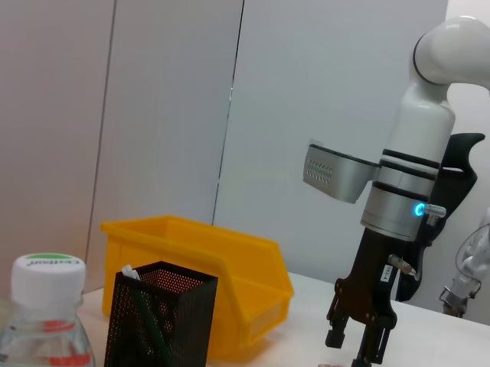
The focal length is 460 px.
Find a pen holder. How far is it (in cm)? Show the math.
Position in the image: (161, 311)
Edges: (111, 311), (210, 324)
Size in the image = sqrt((210 - 111)^2 + (324 - 311)^2) = 100 px
Actual size: about 9.6 cm
Depth = focal length * actual size / size in the image = 460 * 9.6 / 100 = 44.2 cm
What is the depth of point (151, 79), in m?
0.72
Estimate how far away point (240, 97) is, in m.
0.99
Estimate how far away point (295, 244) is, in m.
0.98
